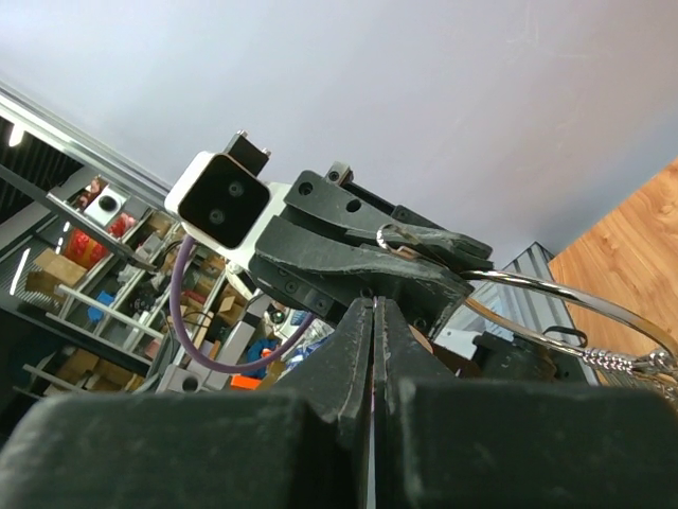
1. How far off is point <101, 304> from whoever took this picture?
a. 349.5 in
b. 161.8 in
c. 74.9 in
b. 161.8 in
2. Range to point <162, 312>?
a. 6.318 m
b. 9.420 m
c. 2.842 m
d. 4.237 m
d. 4.237 m
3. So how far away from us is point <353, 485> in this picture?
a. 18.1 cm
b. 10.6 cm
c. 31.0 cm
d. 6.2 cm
d. 6.2 cm
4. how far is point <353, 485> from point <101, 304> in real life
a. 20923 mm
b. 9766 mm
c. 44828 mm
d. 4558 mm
d. 4558 mm
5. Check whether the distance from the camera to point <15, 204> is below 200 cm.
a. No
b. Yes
a. No
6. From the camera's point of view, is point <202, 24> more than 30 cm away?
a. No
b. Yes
b. Yes
